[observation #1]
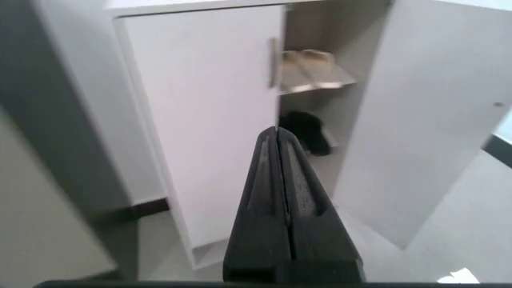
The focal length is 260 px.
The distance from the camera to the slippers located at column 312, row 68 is 60.4 centimetres.
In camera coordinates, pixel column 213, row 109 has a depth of 50.2 centimetres.
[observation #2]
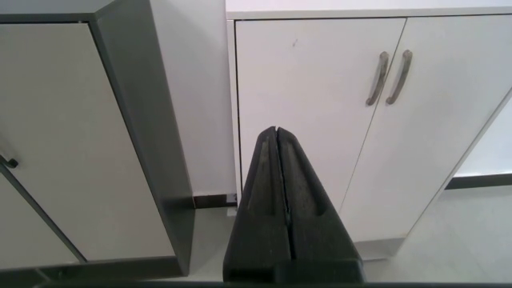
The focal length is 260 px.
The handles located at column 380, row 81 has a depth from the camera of 43.5 centimetres.
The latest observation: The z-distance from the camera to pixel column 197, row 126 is 70.8 centimetres.
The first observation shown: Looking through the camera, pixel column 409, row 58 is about 49.7 centimetres away.
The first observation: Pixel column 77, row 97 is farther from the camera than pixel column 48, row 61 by 9.2 centimetres.
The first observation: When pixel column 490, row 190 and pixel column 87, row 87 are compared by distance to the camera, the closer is pixel column 87, row 87.
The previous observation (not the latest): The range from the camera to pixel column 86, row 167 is 57.0 centimetres.
